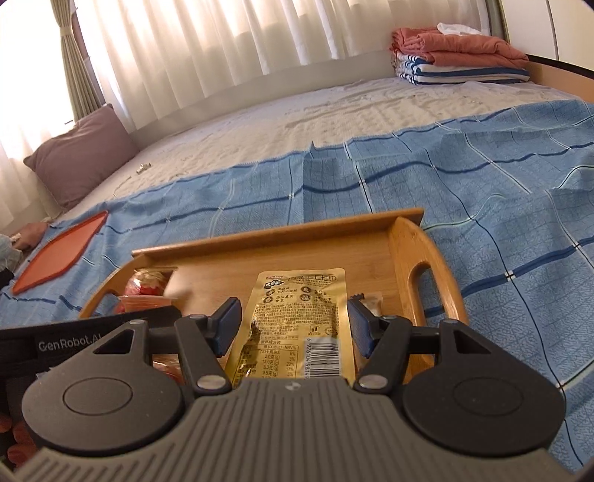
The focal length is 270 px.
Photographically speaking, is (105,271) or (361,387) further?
(105,271)

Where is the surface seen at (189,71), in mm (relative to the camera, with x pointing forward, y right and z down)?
(1203, -554, -877)

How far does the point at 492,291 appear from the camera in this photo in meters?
0.17

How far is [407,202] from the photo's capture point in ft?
1.01

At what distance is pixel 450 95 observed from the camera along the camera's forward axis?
0.69m

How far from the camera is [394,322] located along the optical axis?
9.0cm

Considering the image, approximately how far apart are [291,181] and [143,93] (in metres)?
1.44

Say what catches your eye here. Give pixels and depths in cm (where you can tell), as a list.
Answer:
- purple pillow (78, 155): 103.1 cm
- gold snack packet (297, 323)
- curtain (241, 48): 113.1 cm
- orange lid (59, 256): 51.8 cm

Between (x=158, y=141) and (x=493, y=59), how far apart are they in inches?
69.05

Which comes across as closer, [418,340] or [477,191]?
[418,340]

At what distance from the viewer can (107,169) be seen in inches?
47.37

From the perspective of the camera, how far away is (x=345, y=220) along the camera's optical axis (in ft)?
0.92

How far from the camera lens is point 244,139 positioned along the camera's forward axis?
2.580 ft

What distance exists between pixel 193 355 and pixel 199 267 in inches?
10.02

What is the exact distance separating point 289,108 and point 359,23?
61.6 centimetres

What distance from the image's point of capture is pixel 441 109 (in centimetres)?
59.2

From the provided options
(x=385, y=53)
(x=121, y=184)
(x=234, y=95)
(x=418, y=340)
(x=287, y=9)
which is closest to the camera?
(x=418, y=340)

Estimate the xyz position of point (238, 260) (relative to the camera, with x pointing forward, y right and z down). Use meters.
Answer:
(0.300, -0.061, 0.026)
